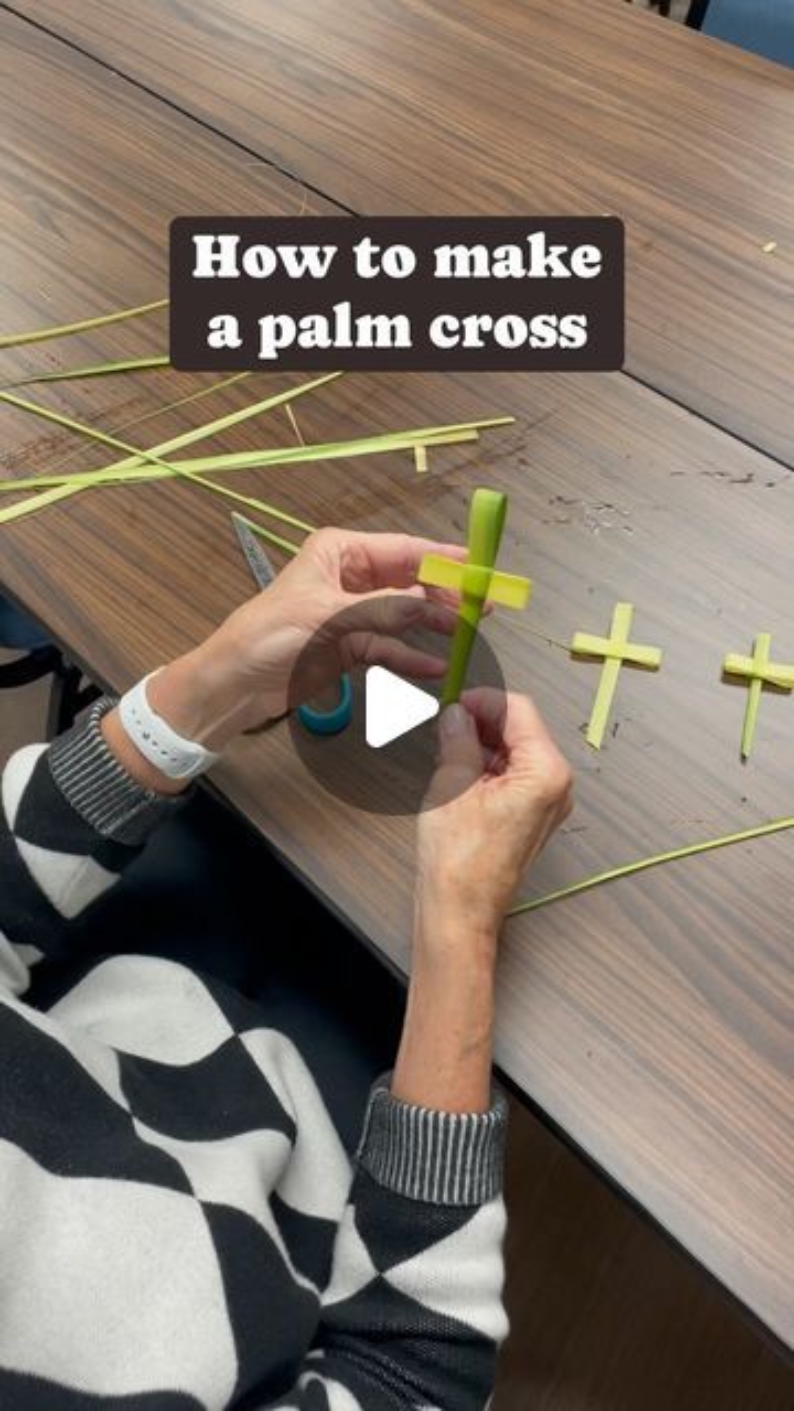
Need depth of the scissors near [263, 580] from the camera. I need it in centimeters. Around 113.2 cm.
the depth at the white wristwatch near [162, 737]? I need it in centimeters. Around 106.7 cm.
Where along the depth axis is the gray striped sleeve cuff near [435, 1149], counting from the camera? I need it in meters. Around 0.961 m.
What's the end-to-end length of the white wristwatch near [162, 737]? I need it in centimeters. Around 6.4 cm.
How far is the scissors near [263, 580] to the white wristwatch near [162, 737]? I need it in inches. Around 5.1 in.
